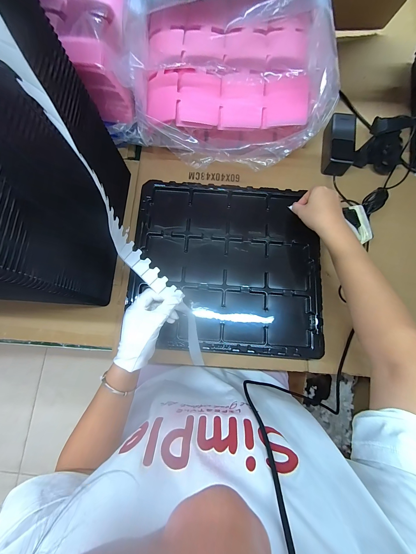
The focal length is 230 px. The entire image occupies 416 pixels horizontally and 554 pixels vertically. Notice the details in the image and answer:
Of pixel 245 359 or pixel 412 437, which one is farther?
pixel 245 359

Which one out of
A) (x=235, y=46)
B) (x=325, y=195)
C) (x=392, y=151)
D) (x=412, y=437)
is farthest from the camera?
(x=392, y=151)

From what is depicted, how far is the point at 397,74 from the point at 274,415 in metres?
0.85

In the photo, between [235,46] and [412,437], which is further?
[235,46]

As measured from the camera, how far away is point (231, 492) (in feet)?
0.75

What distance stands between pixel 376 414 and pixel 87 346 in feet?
1.65

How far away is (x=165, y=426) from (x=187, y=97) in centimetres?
55.3

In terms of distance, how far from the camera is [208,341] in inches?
16.37

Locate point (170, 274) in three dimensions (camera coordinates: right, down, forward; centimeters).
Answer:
(-7.6, -0.5, 45.4)

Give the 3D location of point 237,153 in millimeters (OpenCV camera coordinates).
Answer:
(62, -264, 488)

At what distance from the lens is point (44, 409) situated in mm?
1094

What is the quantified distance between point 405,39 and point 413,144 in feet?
1.05

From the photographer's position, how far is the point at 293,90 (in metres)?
0.42

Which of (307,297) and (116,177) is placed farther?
(116,177)

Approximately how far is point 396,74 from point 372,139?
22.4cm

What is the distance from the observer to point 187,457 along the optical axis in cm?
25.7

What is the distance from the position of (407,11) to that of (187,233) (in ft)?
2.89

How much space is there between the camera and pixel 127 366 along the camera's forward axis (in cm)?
35.6

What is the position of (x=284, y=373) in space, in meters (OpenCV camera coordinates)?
(0.192, 0.242, 0.573)

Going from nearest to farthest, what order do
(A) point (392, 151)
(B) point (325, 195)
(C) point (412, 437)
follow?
1. (C) point (412, 437)
2. (B) point (325, 195)
3. (A) point (392, 151)

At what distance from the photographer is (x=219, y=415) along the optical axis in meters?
0.31

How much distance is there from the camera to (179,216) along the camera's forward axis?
0.48 m

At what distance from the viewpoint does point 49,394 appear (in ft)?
3.64
